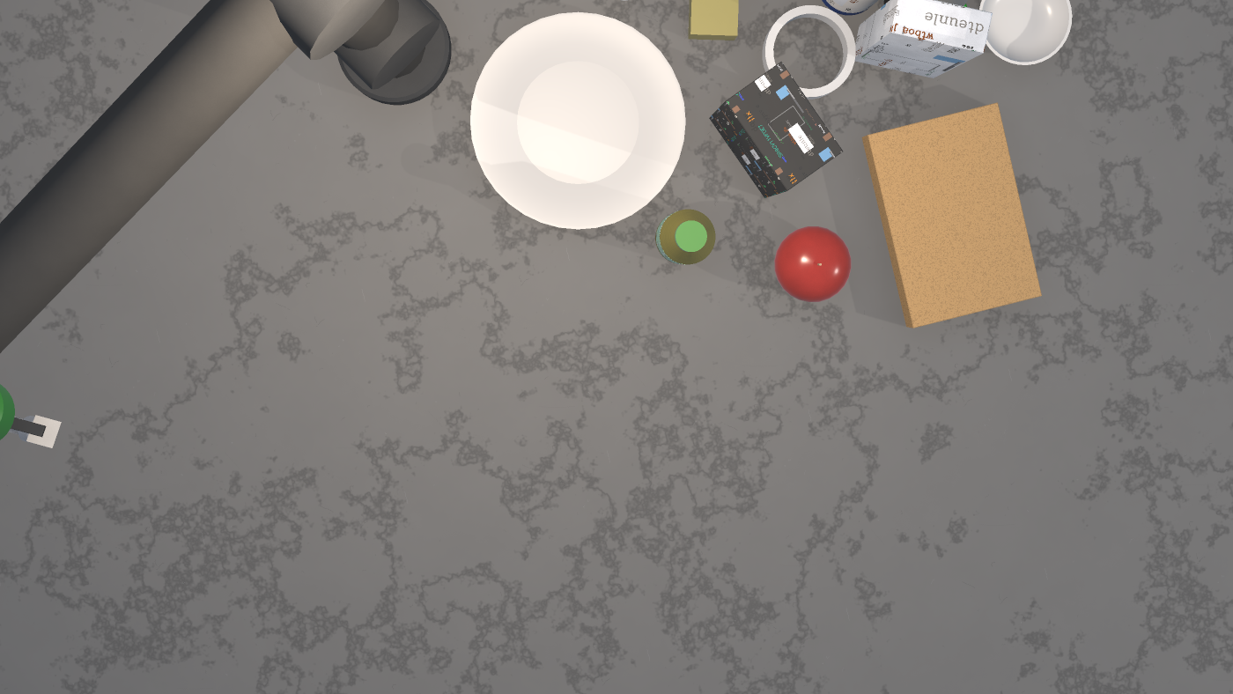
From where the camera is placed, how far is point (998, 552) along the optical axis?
1.499 metres

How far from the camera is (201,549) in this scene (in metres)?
1.474

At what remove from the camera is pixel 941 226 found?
144.3cm

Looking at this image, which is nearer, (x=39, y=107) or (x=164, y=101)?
(x=164, y=101)

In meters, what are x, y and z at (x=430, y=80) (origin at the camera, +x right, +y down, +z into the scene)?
(-0.187, -0.268, 1.416)

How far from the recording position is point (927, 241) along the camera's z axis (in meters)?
1.443

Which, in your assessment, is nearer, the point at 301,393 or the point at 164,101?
the point at 164,101

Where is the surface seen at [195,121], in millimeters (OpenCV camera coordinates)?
(-302, -162, 1014)

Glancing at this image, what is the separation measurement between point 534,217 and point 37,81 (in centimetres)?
52.6

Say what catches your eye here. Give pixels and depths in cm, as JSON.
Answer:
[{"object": "bowl", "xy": [1027, 28], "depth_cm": 146.1}, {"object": "box", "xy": [922, 36], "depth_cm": 128.0}]

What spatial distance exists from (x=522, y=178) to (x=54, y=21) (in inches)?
19.77

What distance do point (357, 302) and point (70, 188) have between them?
46.2 centimetres

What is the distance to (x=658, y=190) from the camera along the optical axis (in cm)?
144.5

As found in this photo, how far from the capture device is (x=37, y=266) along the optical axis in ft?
3.427

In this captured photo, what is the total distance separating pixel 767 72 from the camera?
4.267 feet

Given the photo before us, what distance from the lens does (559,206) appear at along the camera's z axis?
144.9 cm

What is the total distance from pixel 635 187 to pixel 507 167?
0.435 feet
